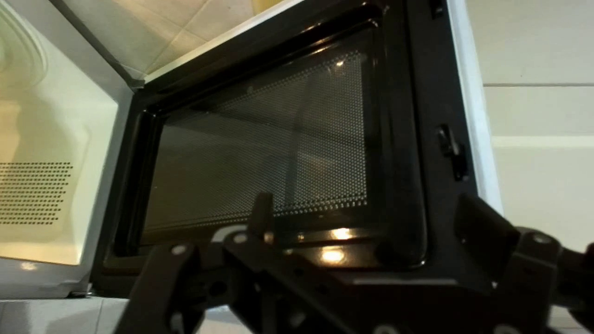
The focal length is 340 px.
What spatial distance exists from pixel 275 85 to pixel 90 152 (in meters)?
0.24

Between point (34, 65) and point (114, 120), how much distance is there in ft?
0.29

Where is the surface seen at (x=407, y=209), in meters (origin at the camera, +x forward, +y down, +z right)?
(0.185, 0.022, 0.058)

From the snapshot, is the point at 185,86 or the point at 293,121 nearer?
the point at 293,121

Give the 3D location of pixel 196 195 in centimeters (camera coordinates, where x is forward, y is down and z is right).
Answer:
(32.8, 2.6, -10.0)

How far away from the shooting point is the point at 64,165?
1.287 ft

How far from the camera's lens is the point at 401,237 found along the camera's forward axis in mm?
183

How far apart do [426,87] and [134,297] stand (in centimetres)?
17.7

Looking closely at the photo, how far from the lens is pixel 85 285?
0.33 metres

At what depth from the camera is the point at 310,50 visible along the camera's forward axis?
28.4cm

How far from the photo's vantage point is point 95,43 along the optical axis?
369 mm

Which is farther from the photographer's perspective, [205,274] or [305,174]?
[305,174]

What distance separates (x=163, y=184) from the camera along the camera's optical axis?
360mm

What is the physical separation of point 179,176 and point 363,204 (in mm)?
210

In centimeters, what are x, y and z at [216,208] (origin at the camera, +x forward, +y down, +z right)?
(30.7, 3.6, -7.5)

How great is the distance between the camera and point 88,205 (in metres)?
0.36

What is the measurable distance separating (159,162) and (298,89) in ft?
0.62

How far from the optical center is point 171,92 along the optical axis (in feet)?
1.21

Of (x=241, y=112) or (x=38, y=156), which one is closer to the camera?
(x=241, y=112)

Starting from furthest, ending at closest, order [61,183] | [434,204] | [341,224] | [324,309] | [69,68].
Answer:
1. [61,183]
2. [69,68]
3. [341,224]
4. [434,204]
5. [324,309]

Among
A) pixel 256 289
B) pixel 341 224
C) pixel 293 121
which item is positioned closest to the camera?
pixel 256 289

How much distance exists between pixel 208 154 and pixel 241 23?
13.3 centimetres

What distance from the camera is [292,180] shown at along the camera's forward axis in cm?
26.4
